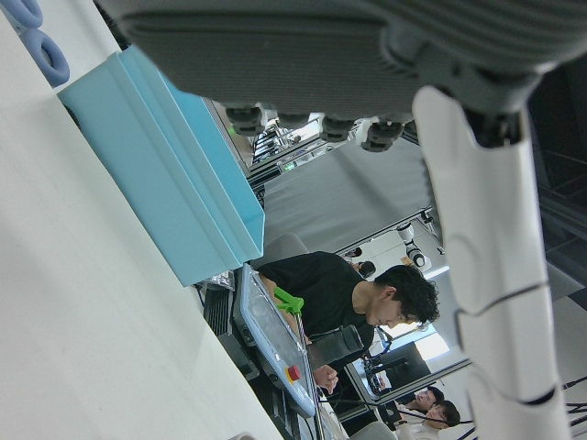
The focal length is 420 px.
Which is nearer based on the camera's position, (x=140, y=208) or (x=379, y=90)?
(x=379, y=90)

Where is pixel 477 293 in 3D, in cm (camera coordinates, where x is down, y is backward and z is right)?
(1.6, -8.7, 3.8)

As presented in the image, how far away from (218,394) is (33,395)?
0.959 ft

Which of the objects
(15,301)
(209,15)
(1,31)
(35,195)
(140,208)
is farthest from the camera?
(140,208)

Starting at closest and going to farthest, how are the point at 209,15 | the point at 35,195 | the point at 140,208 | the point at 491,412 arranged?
the point at 209,15 → the point at 491,412 → the point at 35,195 → the point at 140,208

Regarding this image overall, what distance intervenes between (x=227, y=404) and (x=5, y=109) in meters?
0.42

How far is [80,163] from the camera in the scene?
0.49 m

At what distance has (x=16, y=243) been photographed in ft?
1.10

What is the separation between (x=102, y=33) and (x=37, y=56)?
20.74 inches

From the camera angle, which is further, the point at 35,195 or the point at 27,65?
the point at 27,65

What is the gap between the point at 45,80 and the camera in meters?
0.50

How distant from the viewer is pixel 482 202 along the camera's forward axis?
7.9 cm

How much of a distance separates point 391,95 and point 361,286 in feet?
5.08

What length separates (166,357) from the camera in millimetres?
471

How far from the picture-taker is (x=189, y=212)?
0.56m

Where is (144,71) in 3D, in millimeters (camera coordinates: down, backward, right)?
(-180, -517, -183)

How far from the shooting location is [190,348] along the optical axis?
53.2 cm

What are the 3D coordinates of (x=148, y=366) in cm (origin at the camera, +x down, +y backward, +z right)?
(15.0, -42.8, -14.8)

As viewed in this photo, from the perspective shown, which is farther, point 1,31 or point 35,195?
point 1,31

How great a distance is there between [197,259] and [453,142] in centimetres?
53.9

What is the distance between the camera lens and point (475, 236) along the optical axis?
8.2 cm

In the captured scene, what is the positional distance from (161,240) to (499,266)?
54.3 centimetres

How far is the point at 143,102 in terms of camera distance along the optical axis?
523mm
